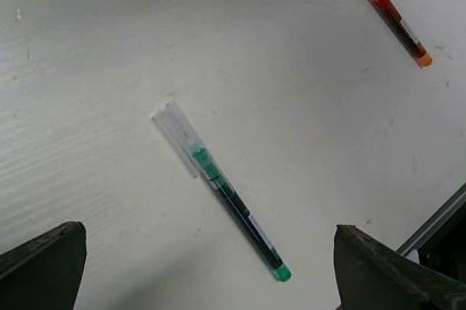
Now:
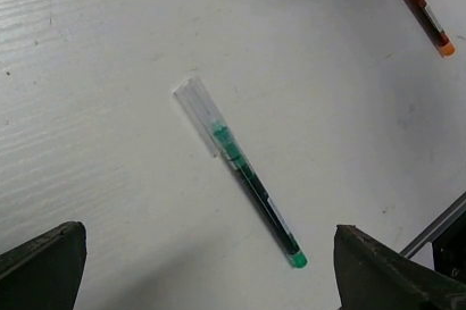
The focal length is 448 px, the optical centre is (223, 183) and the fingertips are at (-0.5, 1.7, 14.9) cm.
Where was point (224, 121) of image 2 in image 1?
[203, 143]
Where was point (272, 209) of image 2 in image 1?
[253, 225]
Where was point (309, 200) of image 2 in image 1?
[291, 214]
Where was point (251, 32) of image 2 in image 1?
[227, 55]
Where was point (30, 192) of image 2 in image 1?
[13, 221]
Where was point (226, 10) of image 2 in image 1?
[201, 36]
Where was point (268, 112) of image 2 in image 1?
[247, 132]
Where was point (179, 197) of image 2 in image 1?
[160, 218]
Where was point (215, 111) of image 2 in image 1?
[193, 134]
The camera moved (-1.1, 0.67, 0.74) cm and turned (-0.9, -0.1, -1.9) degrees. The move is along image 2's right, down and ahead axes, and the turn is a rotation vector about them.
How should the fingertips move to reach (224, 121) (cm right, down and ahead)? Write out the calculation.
In image 1: (203, 143)
Lens distortion: small
With the camera's turn undone = (203, 143) rotated by (0.9, 0.1, 1.9) degrees = (205, 135)
Parallax in x = 205 - 224 = -19 px
Pixels from centre = 205 - 223 = -18 px
Depth = (focal length × move right - pixels from centre × move ahead) / parallax = (448 × (-1.1) - (-18) × 0.74) / (-19) = (-492.8 - (-13.32)) / (-19) = -479.48 / (-19) = 25.2 cm
Right of the camera = (x - centre x) × depth / focal length = (224 - 223) × 25.2 / 448 = 0.1 cm
Down from the camera = (y - centre y) × depth / focal length = (121 - 183) × 25.2 / 448 = -3.5 cm
Offset = (right, down, depth) - fingertips = (0.1, -3.5, 25.2) - (-0.5, 1.7, 14.9) = (0.6, -5.2, 10.3) cm
Is that point where the fingertips would close? no
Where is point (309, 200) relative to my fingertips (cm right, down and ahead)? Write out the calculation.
In image 1: (291, 214)
Lens distortion: small
With the camera's turn undone = (291, 214) rotated by (0.9, 0.1, 1.9) degrees = (291, 209)
Parallax in x = 291 - 309 = -18 px
Pixels from centre = 291 - 223 = 68 px
Depth = (focal length × move right - pixels from centre × move ahead) / parallax = (448 × (-1.1) - 68 × 0.74) / (-18) = (-492.8 - 50.32) / (-18) = -543.12 / (-18) = 30.2 cm
Right of the camera = (x - centre x) × depth / focal length = (309 - 223) × 30.2 / 448 = 5.8 cm
Down from the camera = (y - centre y) × depth / focal length = (200 - 183) × 30.2 / 448 = 1.1 cm
Offset = (right, down, depth) - fingertips = (5.8, 1.1, 30.2) - (-0.5, 1.7, 14.9) = (6.3, -0.6, 15.3) cm
Is that point where the fingertips would close? no
